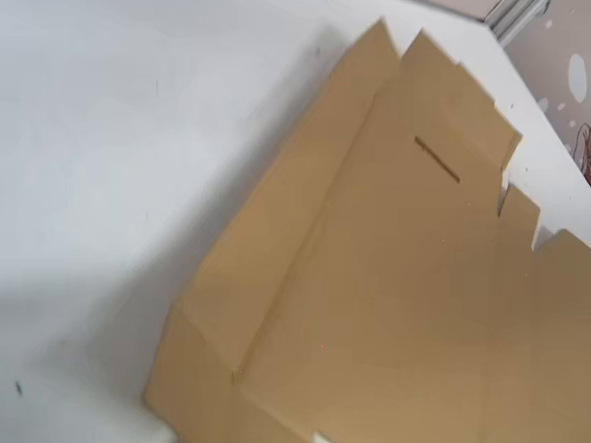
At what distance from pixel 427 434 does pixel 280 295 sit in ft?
0.387

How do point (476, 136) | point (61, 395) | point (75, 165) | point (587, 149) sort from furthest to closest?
point (587, 149), point (476, 136), point (75, 165), point (61, 395)

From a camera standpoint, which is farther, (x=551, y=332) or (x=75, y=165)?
(x=551, y=332)

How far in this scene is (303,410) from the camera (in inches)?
9.45

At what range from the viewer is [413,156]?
0.394 meters

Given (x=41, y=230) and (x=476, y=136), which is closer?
(x=41, y=230)

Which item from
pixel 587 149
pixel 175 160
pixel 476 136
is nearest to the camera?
pixel 175 160

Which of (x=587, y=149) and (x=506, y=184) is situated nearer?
(x=506, y=184)

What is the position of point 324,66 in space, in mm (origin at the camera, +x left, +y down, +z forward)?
(-28, -129, 420)

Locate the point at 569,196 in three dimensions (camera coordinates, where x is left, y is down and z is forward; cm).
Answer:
(-33.6, -2.8, 54.8)

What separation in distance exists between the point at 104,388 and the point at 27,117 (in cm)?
13.9

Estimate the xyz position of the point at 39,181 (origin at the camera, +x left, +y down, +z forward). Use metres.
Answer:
(0.124, -0.018, 0.239)

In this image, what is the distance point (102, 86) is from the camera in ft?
0.946

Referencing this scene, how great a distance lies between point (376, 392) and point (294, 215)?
11.0cm

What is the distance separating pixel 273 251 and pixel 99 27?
17.8 centimetres

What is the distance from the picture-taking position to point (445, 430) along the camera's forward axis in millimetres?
277

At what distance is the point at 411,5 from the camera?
0.586 meters

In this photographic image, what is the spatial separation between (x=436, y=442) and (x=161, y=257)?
0.188 meters

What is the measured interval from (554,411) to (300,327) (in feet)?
0.707

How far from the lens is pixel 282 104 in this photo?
0.363m

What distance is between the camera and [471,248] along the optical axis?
0.378 metres

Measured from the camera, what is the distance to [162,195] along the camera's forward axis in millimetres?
270

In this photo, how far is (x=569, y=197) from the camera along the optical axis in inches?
21.59
